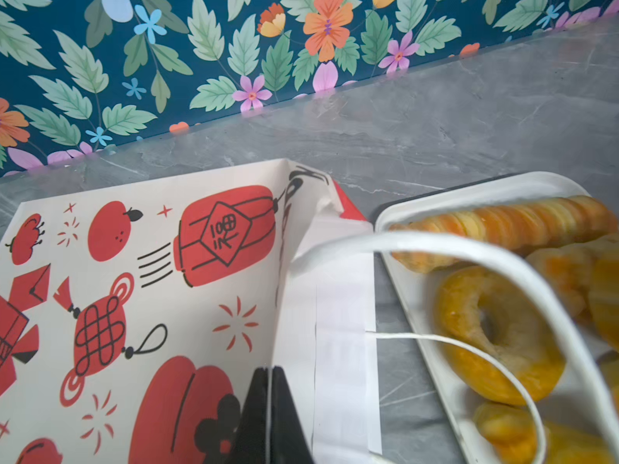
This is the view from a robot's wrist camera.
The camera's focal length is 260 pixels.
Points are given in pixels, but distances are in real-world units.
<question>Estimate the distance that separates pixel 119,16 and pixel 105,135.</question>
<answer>about 6.6 inches</answer>
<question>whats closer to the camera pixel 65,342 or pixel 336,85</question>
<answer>pixel 65,342</answer>
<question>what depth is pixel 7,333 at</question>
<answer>about 6.2 inches</answer>
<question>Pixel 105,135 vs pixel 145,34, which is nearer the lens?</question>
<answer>pixel 145,34</answer>
